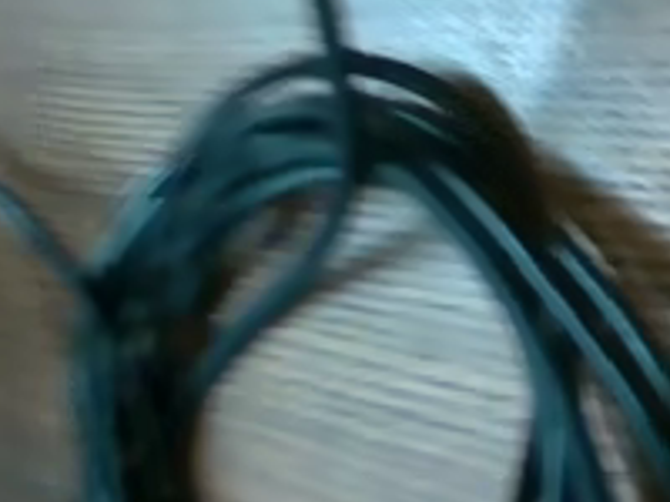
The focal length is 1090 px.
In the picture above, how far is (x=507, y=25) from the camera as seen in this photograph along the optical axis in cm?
14.5

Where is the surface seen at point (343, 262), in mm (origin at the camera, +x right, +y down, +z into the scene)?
(2, 1, 166)

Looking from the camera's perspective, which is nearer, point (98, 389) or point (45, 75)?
point (98, 389)

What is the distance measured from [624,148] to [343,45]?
4.8cm

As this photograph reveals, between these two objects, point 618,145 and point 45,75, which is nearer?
point 618,145

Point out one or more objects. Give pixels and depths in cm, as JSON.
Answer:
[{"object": "coil", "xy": [326, 346], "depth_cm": 16.9}]

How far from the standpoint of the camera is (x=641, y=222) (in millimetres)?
134

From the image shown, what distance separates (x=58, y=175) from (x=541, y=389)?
11.3cm

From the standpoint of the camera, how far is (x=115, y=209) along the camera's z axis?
202 millimetres

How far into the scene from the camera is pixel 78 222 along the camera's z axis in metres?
0.21

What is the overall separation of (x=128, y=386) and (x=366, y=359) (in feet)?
0.16

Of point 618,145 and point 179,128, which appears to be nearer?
point 618,145

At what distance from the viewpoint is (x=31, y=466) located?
0.22 meters

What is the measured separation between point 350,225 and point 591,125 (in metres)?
0.04

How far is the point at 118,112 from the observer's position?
0.20 meters

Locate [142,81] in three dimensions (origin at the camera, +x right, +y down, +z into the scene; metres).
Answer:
(-0.034, -0.031, 0.196)

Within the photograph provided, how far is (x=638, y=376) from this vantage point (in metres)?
0.13

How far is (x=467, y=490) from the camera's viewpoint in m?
0.15
